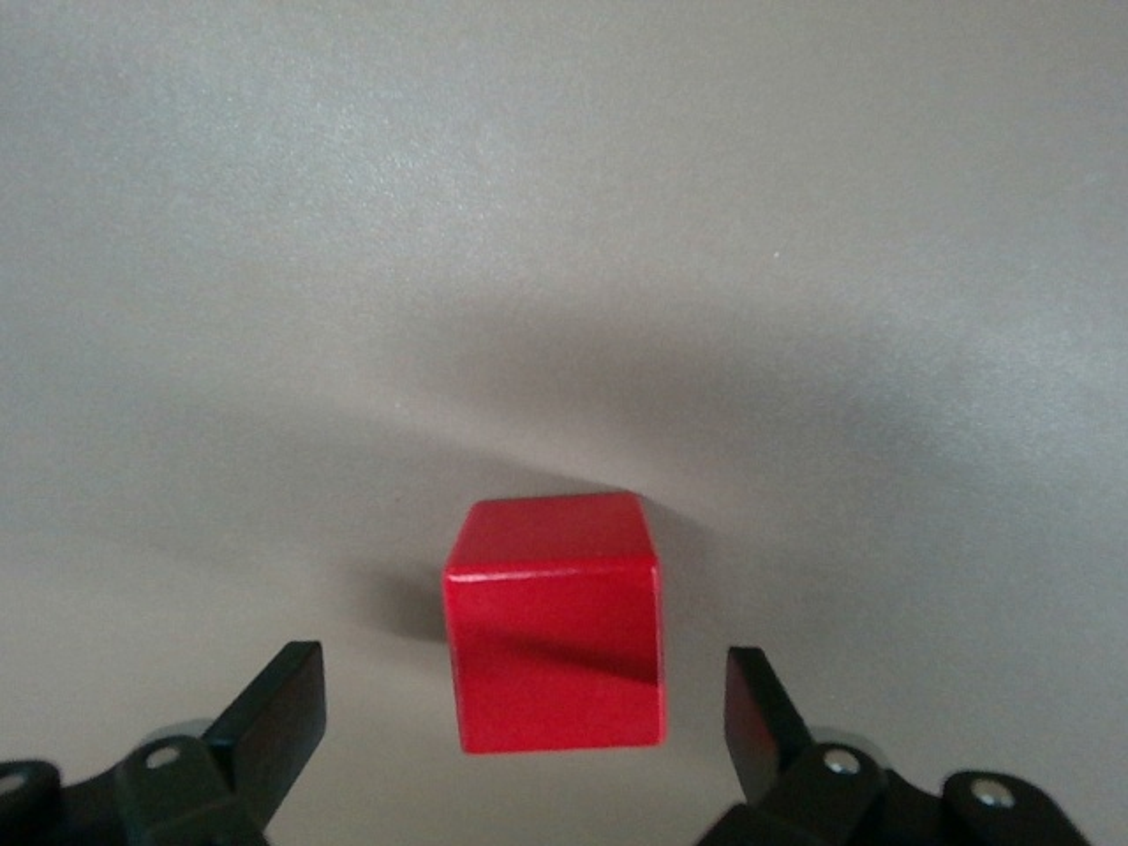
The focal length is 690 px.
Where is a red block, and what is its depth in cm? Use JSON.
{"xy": [550, 580], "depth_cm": 14.9}
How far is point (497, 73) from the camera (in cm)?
17.0
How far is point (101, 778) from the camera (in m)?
0.107
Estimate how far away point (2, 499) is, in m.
0.196
